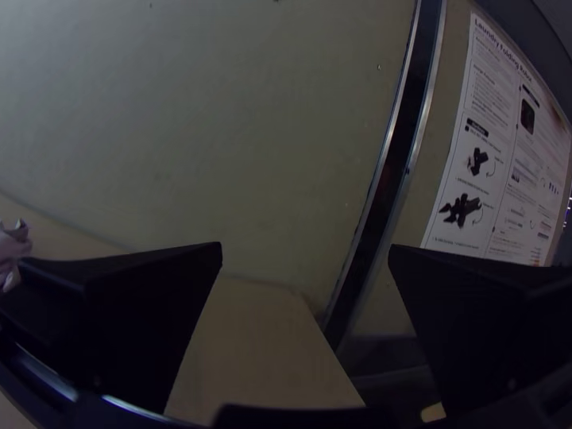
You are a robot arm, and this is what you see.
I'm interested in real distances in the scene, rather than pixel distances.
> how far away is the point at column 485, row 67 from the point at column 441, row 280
About 95.7 cm.
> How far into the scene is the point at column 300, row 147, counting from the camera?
About 59.3 cm.
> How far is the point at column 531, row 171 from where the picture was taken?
About 78.9 cm.
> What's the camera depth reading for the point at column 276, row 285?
About 66.1 cm.
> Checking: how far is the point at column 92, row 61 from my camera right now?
About 43.7 cm.
